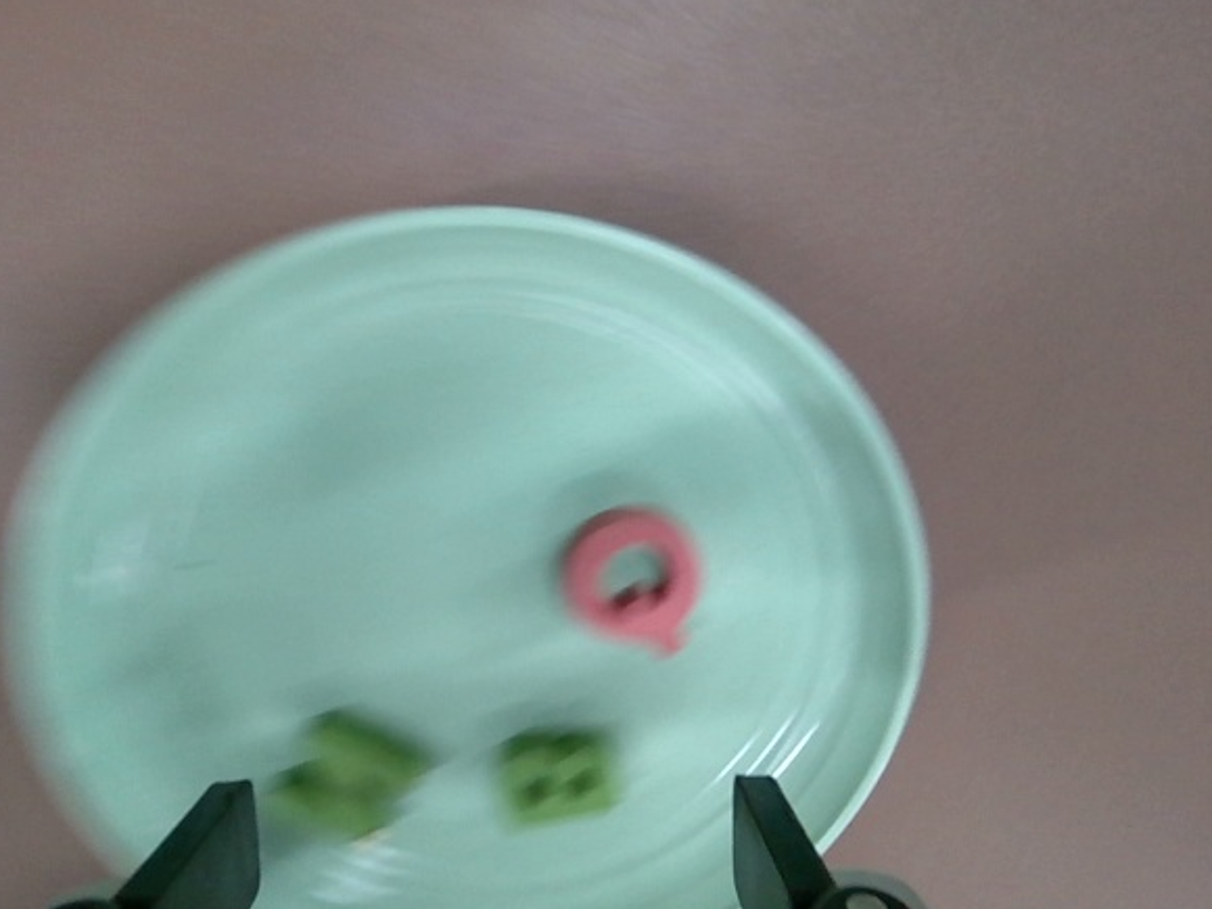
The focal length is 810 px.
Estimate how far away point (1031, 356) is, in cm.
18.7
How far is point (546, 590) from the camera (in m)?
0.198
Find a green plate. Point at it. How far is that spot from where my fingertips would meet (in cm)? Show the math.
Where the fingertips would meet: at (494, 790), depth ≈ 16.4 cm
Green plate: at (304, 504), depth ≈ 18.7 cm
Forward = object depth − fingertip depth = 18.7 − 16.4 = 2.3 cm
Right of the fingertips ≈ -4.6 cm
Down from the fingertips ≈ -5.8 cm
Total distance = √(forward² + right² + down²) = √(2.3² + (-4.6)² + (-5.8)²) = 7.8 cm
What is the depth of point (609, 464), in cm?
18.7
